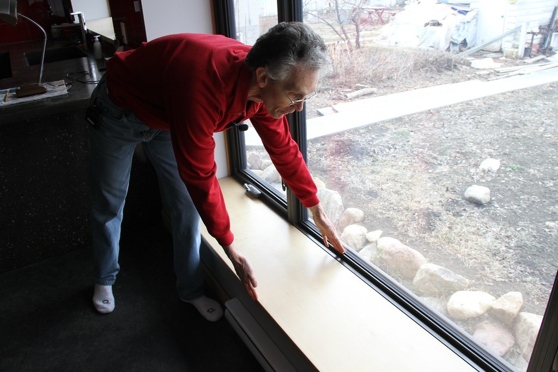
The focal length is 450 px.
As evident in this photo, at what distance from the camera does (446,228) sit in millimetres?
1327

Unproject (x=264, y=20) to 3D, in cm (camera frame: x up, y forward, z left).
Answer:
(71, 192, 6)

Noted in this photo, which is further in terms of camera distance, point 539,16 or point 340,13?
point 340,13

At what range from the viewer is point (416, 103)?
52.6 inches

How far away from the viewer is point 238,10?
6.84 feet

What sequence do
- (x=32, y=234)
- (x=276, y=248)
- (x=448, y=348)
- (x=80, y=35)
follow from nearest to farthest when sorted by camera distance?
(x=448, y=348), (x=276, y=248), (x=32, y=234), (x=80, y=35)

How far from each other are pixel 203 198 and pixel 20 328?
1270mm

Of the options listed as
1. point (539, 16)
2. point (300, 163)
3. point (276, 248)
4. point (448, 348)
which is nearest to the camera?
point (539, 16)

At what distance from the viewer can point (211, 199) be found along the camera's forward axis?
4.16 feet

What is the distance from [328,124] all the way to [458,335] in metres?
0.86

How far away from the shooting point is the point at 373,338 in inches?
52.8

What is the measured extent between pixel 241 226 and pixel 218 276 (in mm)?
254

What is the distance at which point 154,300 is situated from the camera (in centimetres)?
206

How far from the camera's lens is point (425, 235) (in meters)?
1.43

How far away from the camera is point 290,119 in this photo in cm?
179

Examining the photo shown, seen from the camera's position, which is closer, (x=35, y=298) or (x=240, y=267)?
(x=240, y=267)

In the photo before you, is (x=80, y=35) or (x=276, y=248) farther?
(x=80, y=35)

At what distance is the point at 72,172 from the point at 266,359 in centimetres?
139

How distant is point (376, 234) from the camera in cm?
165

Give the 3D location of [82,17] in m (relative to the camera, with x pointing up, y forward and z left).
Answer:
(1.27, 3.37, 1.48)

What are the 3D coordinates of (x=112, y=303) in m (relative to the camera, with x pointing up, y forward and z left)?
(-0.53, 2.01, 0.75)

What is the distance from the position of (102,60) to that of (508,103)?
259cm

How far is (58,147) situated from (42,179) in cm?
18
